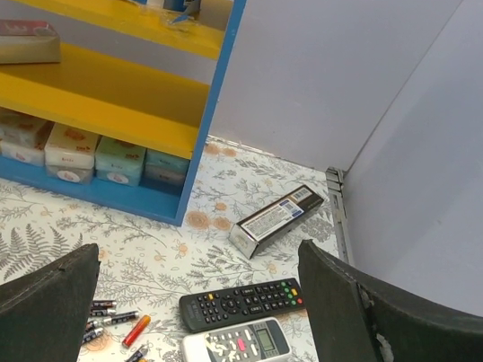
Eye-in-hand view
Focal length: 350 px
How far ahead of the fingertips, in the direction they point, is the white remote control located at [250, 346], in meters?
Approximately 0.062 m.

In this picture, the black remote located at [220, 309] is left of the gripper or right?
Right, I think.

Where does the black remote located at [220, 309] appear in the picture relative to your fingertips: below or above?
In the picture, the black remote located at [220, 309] is below the fingertips.

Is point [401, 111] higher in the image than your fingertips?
Yes.

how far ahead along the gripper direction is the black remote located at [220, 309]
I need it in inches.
That'd be 4.1 in.

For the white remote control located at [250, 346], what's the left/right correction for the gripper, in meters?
0.059 m right.

